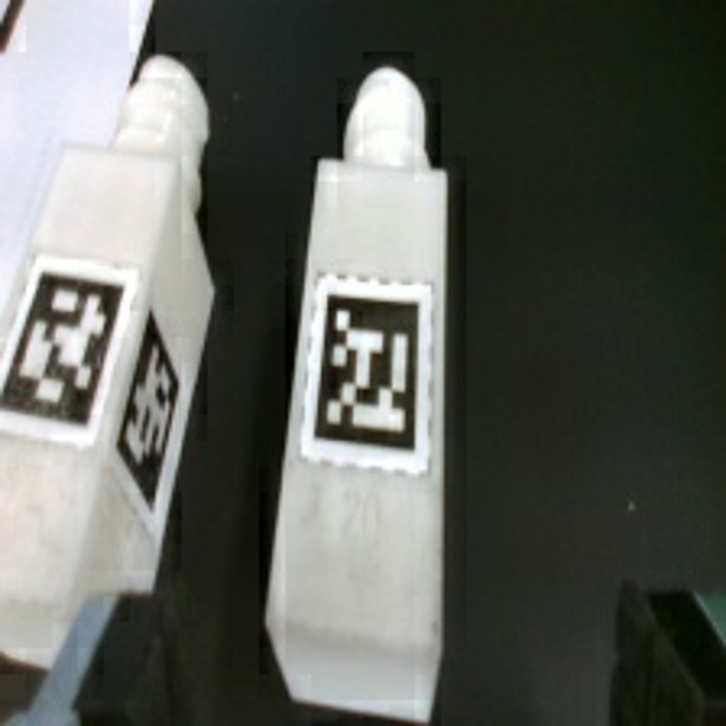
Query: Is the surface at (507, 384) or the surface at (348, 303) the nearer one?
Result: the surface at (348, 303)
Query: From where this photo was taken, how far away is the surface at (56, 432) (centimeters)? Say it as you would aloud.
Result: ten centimetres
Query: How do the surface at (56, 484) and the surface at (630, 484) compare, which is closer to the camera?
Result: the surface at (56, 484)
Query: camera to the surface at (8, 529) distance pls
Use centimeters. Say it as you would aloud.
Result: ten centimetres
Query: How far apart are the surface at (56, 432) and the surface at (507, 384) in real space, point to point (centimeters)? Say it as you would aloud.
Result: eleven centimetres
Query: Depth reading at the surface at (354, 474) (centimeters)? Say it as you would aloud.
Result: nine centimetres
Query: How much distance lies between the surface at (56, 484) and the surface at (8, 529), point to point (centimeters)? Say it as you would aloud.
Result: one centimetre
